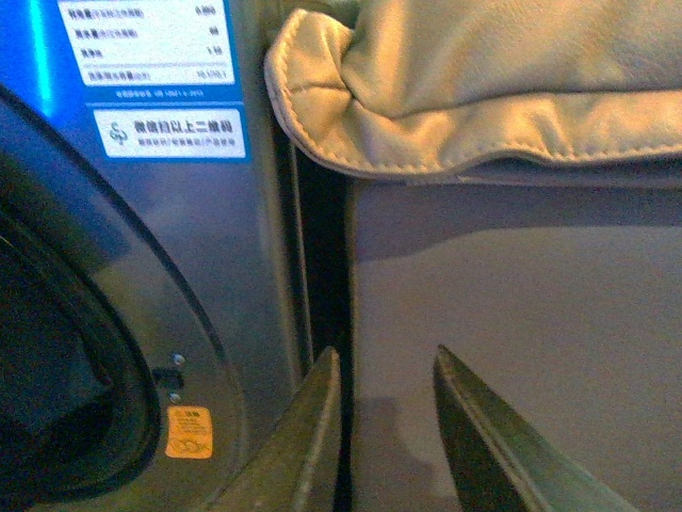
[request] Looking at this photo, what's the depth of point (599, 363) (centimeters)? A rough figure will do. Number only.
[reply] 25
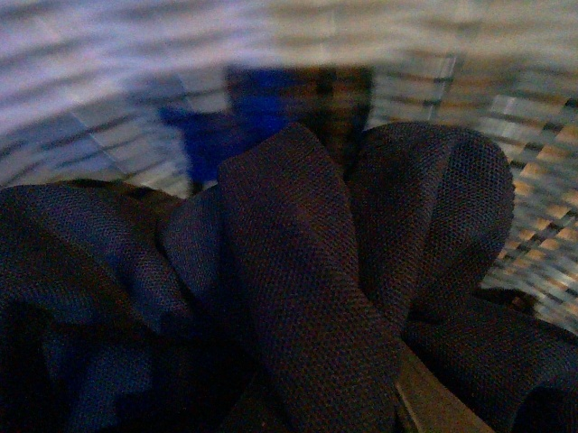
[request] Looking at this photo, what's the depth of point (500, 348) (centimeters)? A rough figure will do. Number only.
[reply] 9
